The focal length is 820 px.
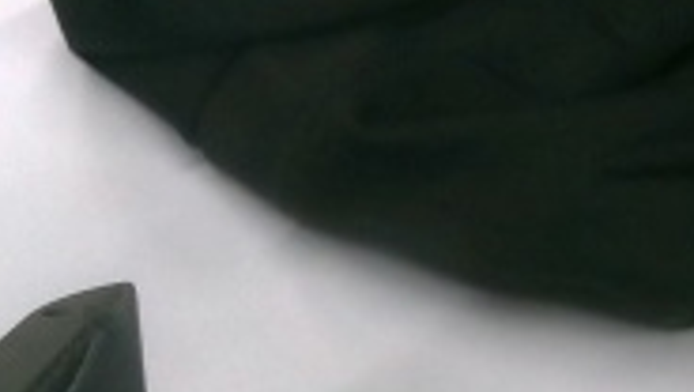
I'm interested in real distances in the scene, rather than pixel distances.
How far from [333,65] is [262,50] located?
0.62 inches

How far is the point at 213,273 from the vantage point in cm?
16.0

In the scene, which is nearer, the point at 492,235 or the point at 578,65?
the point at 492,235

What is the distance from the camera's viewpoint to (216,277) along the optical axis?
15.9cm

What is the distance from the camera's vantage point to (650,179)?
167mm

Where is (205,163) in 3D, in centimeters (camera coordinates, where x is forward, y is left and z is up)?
(17.6, 3.0, 0.6)

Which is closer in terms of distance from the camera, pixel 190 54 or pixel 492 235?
pixel 492 235

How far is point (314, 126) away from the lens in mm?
163

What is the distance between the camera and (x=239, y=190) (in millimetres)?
173

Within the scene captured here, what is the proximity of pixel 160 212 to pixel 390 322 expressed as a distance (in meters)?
0.05

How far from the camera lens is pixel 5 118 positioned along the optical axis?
7.09 inches

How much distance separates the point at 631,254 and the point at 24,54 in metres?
0.14

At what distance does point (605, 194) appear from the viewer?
6.44 inches

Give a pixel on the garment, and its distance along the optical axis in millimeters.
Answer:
(627, 69), 180 millimeters

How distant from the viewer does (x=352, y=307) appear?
0.16 metres

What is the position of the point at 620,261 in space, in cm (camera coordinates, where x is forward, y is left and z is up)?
(15.6, -5.3, -1.3)
